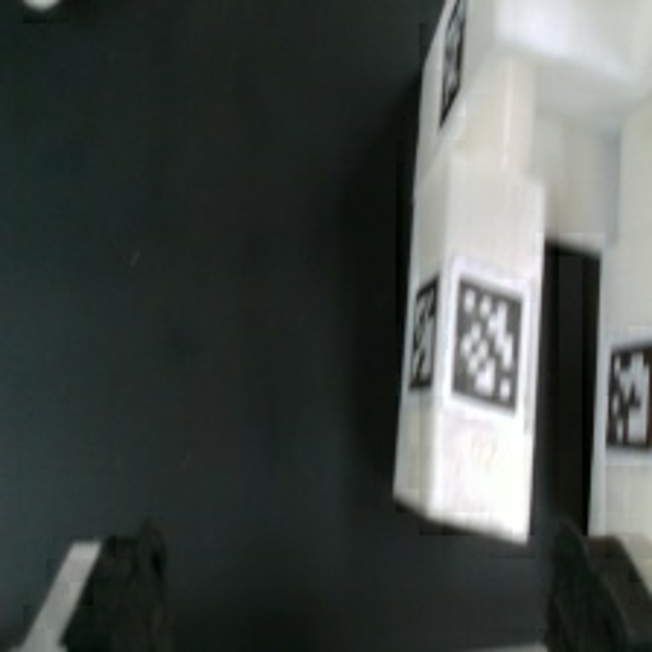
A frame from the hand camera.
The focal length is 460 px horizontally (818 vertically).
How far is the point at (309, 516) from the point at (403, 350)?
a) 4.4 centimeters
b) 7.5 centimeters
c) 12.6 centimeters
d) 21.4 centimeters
a)
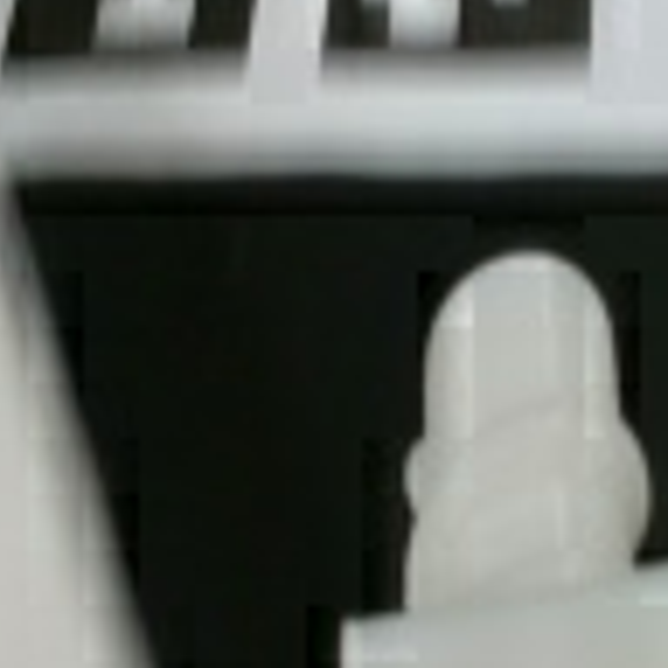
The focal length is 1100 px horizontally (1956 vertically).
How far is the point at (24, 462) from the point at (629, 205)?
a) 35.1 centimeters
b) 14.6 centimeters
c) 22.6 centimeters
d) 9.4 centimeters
d)
